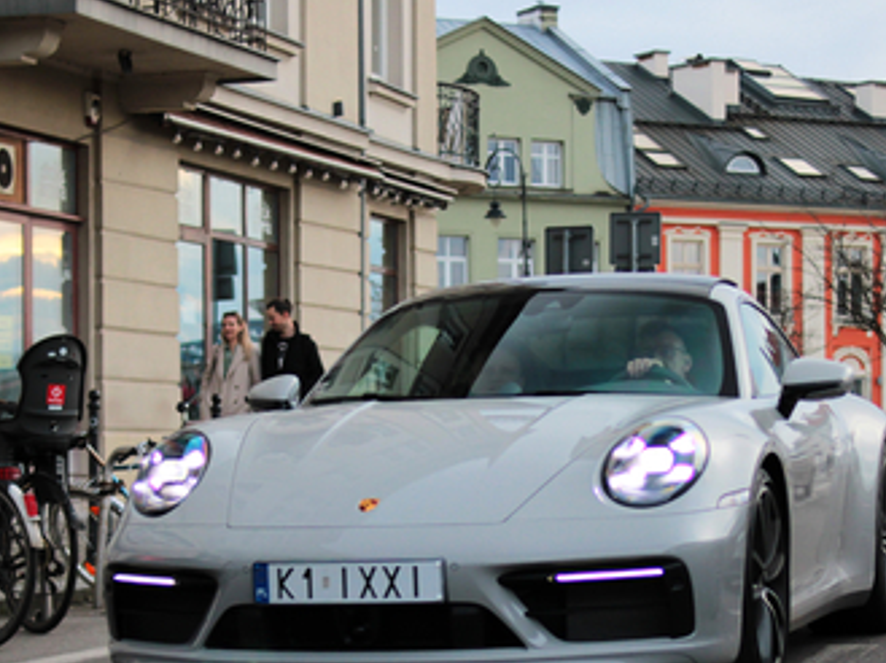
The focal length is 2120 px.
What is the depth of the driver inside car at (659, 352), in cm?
706.6
